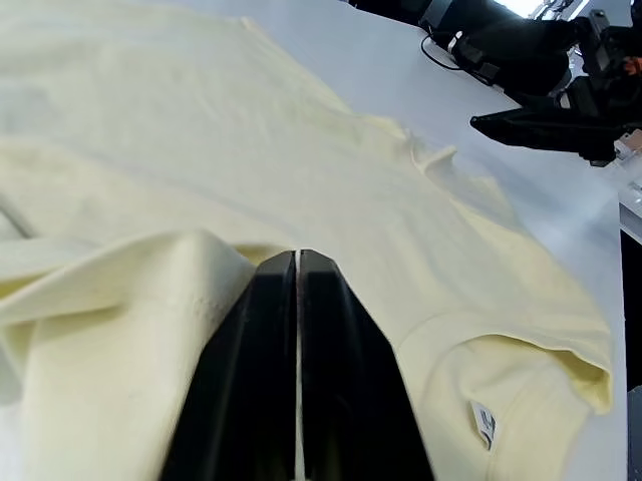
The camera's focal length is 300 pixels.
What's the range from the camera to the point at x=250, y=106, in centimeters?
It's about 26 cm away.

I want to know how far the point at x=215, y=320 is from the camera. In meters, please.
0.07 m from the camera.

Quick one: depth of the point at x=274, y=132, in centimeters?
I'd say 25 cm.

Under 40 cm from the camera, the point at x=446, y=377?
Yep.

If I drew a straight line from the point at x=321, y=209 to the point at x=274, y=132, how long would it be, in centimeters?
About 9 cm, straight-line.

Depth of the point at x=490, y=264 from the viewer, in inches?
It's roughly 9 in from the lens.

